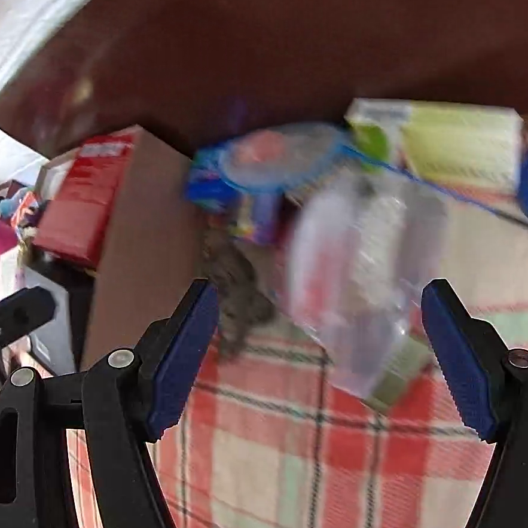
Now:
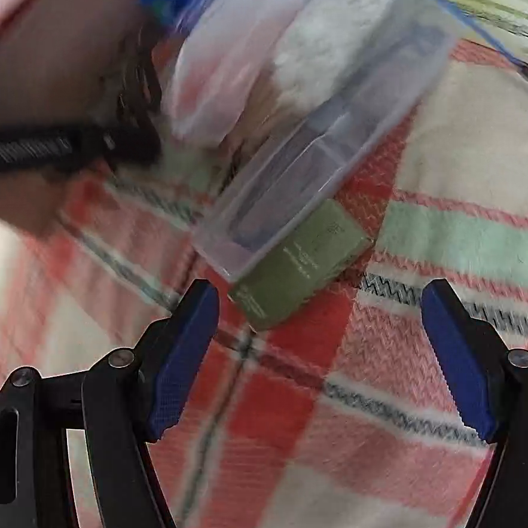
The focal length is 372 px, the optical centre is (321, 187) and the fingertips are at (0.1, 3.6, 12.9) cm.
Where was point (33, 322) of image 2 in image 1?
[198, 461]
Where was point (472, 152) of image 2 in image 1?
[479, 276]
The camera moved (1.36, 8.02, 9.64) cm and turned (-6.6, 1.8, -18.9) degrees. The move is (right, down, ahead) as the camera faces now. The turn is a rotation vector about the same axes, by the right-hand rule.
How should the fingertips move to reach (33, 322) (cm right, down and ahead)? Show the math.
In image 1: (198, 461)
Lens distortion: too large to triangulate
Depth ~ 20.9 cm
Right of the camera ~ -22.4 cm
Down from the camera ~ 10.4 cm
From the fingertips = (right, down, depth) - fingertips = (-22.4, 10.4, 20.9) - (0.1, 3.6, 12.9) = (-22.5, 6.8, 8.0) cm
Between the fingers? no
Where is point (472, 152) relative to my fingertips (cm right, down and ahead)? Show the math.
In image 1: (479, 276)
Lens distortion: too large to triangulate
Depth ~ 15.8 cm
Right of the camera ~ 6.8 cm
Down from the camera ~ -1.6 cm
From the fingertips = (right, down, depth) - fingertips = (6.8, -1.6, 15.8) - (0.1, 3.6, 12.9) = (6.7, -5.2, 2.9) cm
Between the fingers? no
